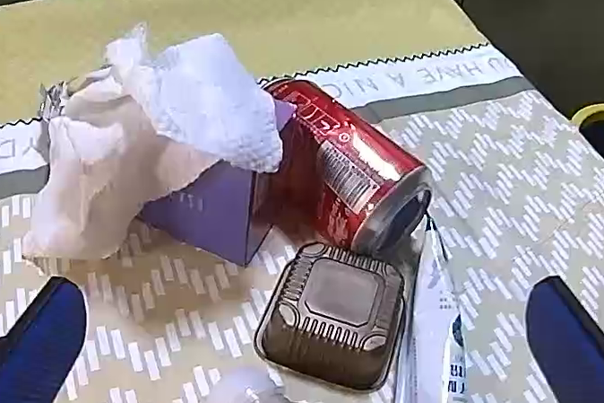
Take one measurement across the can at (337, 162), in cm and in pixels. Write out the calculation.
Actual span ≈ 6.4 cm
Edge pixels: (301, 211), (367, 123)
Apparent span = √((367 - 301)² + (211 - 123)²) = 110 px
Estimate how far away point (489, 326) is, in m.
0.28
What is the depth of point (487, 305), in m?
0.29
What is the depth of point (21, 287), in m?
0.26
